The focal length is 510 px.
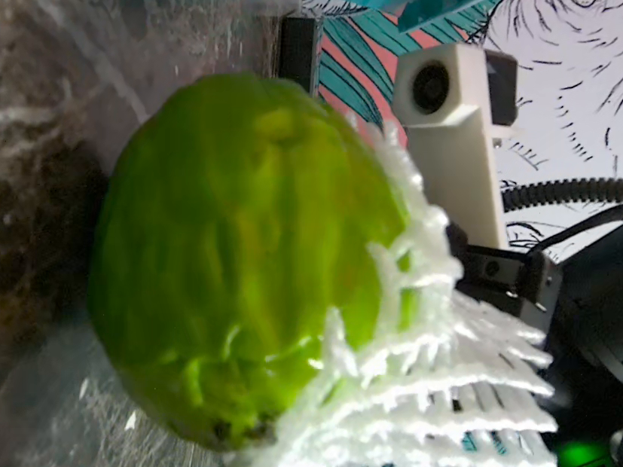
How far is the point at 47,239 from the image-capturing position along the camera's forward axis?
3.63 inches

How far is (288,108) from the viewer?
96mm

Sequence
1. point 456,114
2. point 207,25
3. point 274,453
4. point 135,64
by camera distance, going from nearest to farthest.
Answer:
1. point 274,453
2. point 135,64
3. point 207,25
4. point 456,114

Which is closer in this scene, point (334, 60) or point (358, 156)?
point (358, 156)

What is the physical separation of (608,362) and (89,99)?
9.10 inches

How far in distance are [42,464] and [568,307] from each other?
22.3 cm

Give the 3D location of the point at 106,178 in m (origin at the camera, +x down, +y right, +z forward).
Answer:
(-0.013, -0.049, 0.115)

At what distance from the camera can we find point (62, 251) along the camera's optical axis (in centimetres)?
9.9

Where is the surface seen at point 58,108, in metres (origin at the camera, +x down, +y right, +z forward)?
(-0.023, -0.049, 0.091)

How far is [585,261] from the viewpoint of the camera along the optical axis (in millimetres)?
251

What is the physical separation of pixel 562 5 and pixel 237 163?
69.9cm

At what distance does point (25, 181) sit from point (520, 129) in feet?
2.232

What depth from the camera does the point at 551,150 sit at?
0.681 m

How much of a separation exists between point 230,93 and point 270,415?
0.055 meters

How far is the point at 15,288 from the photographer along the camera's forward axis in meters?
0.083

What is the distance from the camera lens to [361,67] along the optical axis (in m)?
0.675

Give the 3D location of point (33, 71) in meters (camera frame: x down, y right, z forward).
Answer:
(-0.027, -0.049, 0.082)

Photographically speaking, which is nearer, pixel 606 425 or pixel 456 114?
pixel 456 114

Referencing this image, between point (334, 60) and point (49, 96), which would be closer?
point (49, 96)

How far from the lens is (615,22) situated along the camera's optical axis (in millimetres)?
657

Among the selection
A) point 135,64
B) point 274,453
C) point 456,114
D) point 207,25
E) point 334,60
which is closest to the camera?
point 274,453

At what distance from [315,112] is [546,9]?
67.0 centimetres

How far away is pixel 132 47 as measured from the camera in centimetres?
12.2
